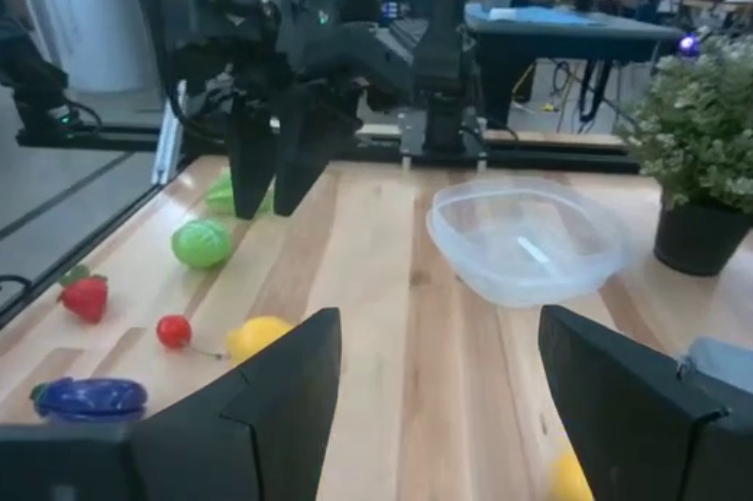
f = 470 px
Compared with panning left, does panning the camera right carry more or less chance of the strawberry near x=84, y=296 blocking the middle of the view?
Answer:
less
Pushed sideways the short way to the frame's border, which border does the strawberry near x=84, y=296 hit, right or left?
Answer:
left
